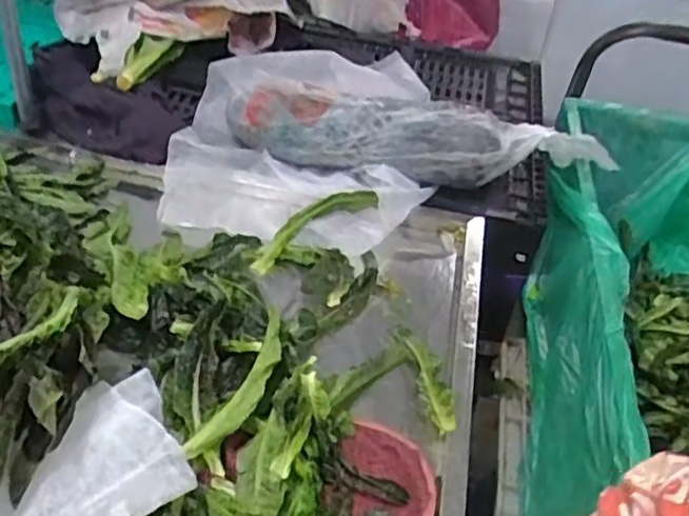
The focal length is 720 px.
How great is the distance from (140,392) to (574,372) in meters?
0.451

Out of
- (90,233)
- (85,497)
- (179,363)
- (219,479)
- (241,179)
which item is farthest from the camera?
(241,179)

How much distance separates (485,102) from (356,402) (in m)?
0.642

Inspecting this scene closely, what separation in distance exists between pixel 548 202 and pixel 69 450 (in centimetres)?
58.0

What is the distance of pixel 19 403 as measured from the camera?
1.178 feet

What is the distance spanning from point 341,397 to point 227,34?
609 millimetres

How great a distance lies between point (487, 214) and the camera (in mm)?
803

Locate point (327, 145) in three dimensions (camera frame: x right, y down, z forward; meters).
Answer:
(-0.019, -0.124, 0.798)

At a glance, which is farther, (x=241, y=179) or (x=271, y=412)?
(x=241, y=179)

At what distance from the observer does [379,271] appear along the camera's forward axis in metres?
0.736

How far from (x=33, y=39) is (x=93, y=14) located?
0.087m

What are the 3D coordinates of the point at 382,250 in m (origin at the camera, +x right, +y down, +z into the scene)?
(0.040, -0.008, 0.753)

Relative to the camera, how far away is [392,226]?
0.771 meters

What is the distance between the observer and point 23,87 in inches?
31.42

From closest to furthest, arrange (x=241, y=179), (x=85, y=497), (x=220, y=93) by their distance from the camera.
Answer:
(x=85, y=497)
(x=241, y=179)
(x=220, y=93)

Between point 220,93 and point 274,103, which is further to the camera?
point 220,93

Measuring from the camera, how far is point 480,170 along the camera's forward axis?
80.2cm

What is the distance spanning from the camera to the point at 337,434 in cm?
57.6

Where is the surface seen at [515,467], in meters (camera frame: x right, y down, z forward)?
(0.189, 0.231, 0.794)

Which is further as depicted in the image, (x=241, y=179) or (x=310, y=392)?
(x=241, y=179)

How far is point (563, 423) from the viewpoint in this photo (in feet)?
2.352

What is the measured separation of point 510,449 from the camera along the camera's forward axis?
0.821 meters

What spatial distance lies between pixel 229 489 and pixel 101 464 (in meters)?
0.155
